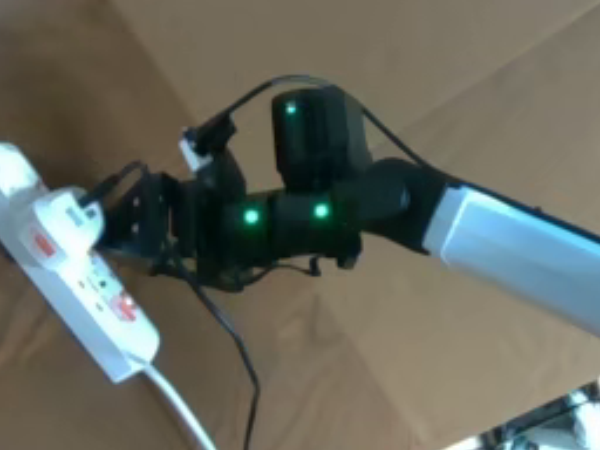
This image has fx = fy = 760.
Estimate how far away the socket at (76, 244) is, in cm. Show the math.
Actual size: about 7.0 cm
Opposite edges: (30, 281), (104, 223)
Size in the image = sqrt((104 - 30)^2 + (281 - 223)^2) = 94 px
Depth = focal length * actual size / size in the image = 760 * 7.0 / 94 = 56.6 cm
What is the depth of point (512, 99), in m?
0.89
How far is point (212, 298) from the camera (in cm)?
79.1
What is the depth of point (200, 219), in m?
0.60
